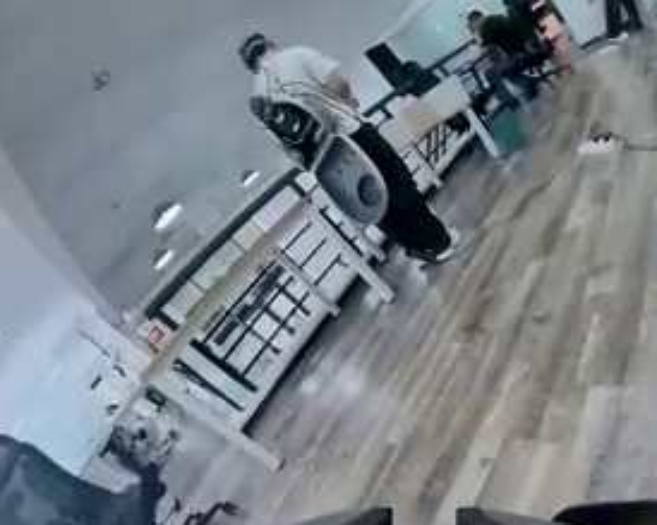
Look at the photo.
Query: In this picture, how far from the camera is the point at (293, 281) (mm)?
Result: 2844 mm
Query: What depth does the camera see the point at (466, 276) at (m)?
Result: 1.632 m
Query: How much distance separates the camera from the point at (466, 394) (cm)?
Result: 102.4 cm
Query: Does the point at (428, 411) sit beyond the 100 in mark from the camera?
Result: No
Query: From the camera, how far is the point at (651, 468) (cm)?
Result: 42.6 cm
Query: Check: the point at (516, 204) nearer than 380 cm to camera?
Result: Yes
